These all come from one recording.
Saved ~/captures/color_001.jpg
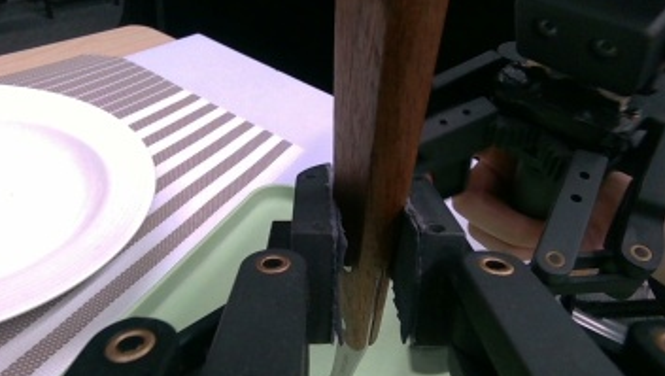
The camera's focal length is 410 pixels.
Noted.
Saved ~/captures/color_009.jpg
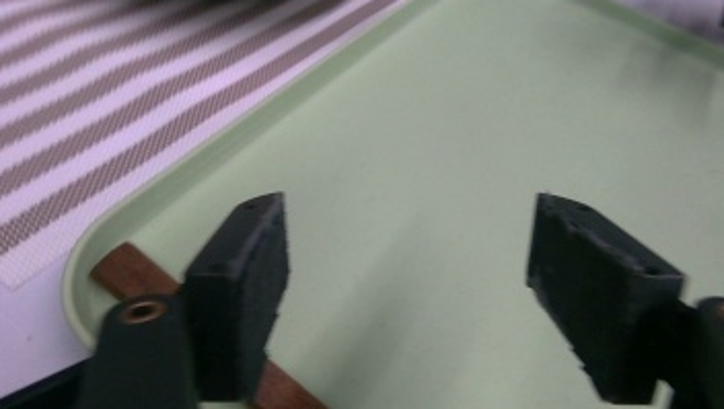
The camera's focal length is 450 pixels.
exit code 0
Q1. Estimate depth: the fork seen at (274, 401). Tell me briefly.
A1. It's 13.1 cm away.

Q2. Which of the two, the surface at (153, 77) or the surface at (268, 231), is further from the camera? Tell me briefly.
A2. It would be the surface at (153, 77).

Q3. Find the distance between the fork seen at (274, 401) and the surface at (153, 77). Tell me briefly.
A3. Roughly 16.9 cm in a straight line.

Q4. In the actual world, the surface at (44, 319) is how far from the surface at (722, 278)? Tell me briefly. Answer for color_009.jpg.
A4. Roughly 27.4 cm.

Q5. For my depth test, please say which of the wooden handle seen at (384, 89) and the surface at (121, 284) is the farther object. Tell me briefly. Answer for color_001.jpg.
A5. The surface at (121, 284) is deeper.

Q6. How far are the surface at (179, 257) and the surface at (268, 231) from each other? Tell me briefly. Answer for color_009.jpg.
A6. Around 9.5 cm, point to point.

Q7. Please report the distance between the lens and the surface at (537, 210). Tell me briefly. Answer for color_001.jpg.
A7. 19.0 cm.

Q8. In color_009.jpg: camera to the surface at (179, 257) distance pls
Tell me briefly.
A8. Approximately 16.5 cm.

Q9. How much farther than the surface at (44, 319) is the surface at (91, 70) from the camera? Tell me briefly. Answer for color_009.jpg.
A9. Around 6.8 cm, I think.

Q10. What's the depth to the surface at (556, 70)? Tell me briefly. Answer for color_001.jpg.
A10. Estimated at 15.6 cm.

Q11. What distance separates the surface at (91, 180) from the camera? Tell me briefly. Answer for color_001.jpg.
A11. Roughly 27.8 cm.

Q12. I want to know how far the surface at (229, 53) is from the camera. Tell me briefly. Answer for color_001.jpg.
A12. Roughly 53.1 cm from the viewpoint.

